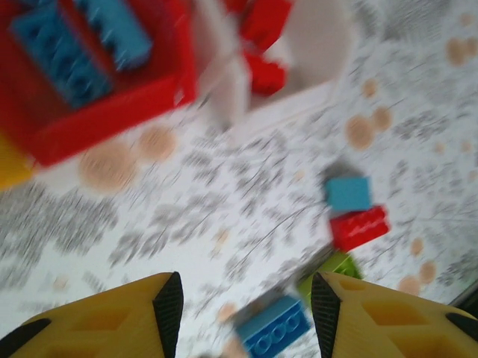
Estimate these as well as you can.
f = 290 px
Q: If one arm comes in from the left edge of the photo and another from the right, which arm is nearer to the lime green lego located at (340, 262), right or left?
A: right
Q: Seen from the camera, which direction should I sweep my arm to get from the lime green lego located at (340, 262) over to the light blue lego located at (112, 19): left or right?
A: left
Q: Would a line sliding down from the top of the photo reach the lime green lego located at (340, 262) before the light blue lego located at (112, 19)?
A: no
